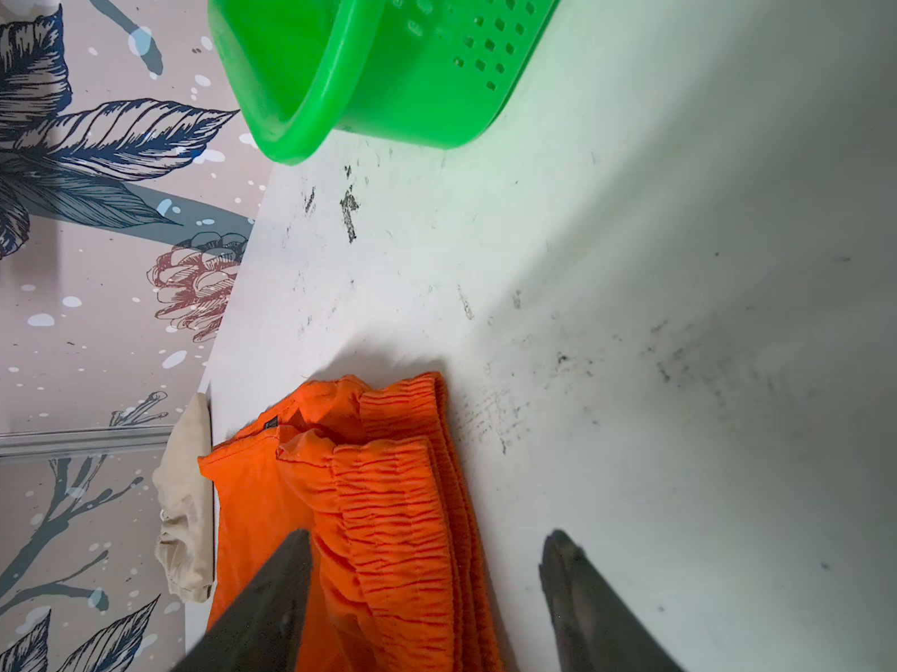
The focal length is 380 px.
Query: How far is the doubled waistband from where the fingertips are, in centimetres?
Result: 8.2 centimeters
